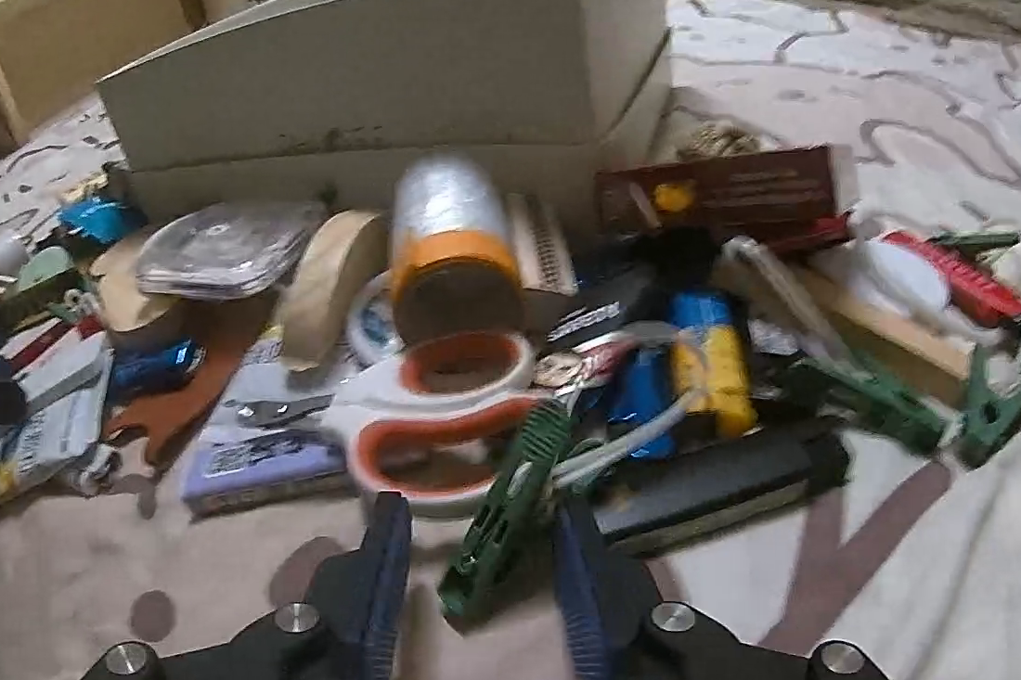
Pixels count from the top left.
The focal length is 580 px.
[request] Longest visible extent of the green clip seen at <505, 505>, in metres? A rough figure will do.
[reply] About 0.06 m.
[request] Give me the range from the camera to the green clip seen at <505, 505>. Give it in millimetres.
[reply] 122 mm from the camera.
